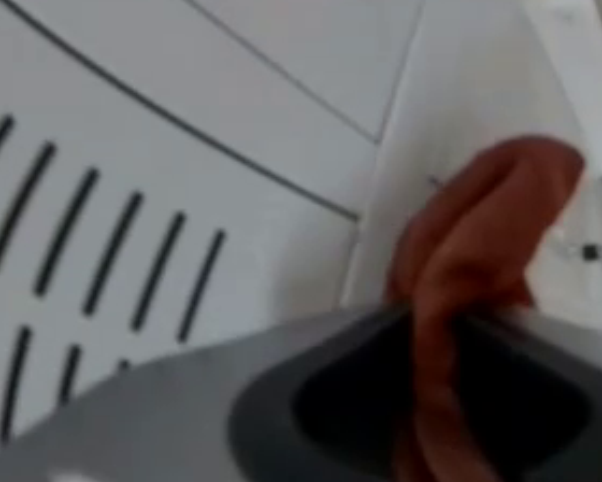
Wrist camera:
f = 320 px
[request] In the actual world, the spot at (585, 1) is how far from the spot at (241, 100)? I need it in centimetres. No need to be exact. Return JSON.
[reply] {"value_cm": 40}
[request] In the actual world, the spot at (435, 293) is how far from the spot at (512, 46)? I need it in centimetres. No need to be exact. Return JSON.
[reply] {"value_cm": 26}
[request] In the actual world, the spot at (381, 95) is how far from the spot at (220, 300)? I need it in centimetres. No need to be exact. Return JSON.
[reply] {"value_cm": 9}
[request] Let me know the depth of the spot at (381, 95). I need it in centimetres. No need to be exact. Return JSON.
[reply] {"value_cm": 12}
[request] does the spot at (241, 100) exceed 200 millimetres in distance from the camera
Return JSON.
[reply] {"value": false}
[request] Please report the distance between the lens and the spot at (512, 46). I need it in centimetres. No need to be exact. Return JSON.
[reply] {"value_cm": 21}
